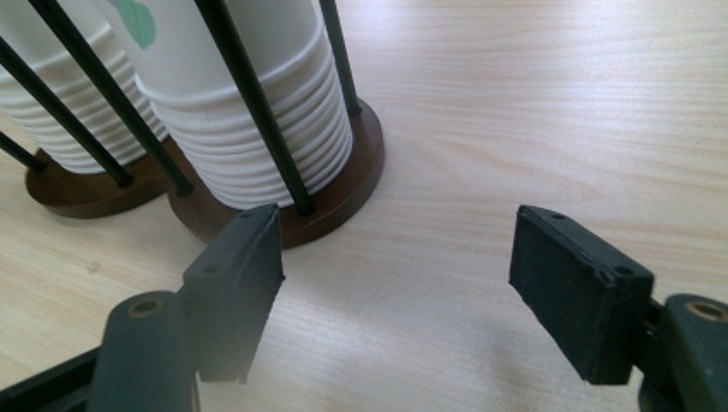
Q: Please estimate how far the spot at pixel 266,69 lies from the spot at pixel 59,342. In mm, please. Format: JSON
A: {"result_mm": 137}
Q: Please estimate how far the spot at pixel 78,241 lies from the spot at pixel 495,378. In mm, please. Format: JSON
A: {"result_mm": 198}
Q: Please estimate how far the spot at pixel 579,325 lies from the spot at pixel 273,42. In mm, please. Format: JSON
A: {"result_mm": 113}
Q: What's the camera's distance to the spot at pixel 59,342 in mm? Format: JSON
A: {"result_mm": 149}
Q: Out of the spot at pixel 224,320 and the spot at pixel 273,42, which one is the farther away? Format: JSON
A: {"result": "spot at pixel 273,42"}
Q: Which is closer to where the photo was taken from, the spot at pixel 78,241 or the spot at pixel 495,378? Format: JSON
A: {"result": "spot at pixel 495,378"}
